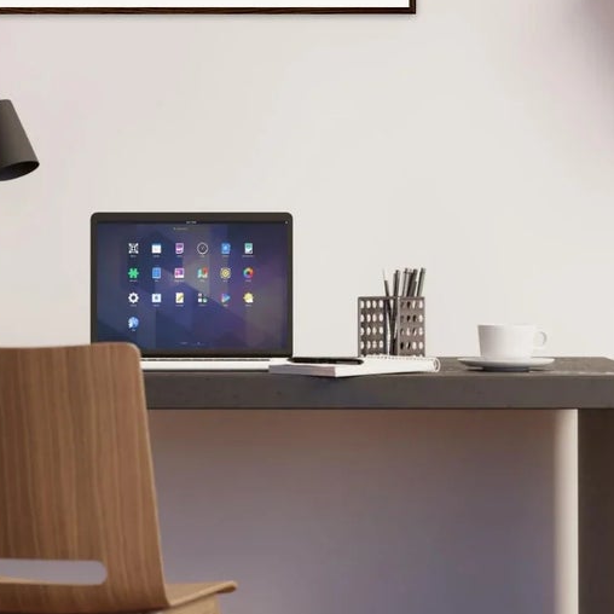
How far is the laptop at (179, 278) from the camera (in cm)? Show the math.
Edges: (90, 287), (293, 287)
Physical size ≈ 37.4 cm
Apparent size = 293 - 90 = 203 px
Focal length ≈ 1830 px
Depth = focal length × physical size / apparent size = 1830 × 37.4 / 203 = 337.2 cm
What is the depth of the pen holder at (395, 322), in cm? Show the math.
Edges: (356, 326), (426, 326)
Physical size ≈ 12.8 cm
Apparent size = 426 - 356 = 70 px
Depth = focal length × physical size / apparent size = 1830 × 12.8 / 70 = 334.6 cm
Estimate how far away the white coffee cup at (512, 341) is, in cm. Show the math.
Edges: (478, 342), (546, 342)
Physical size ≈ 12.0 cm
Apparent size = 546 - 478 = 68 px
Depth = focal length × physical size / apparent size = 1830 × 12.0 / 68 = 322.9 cm
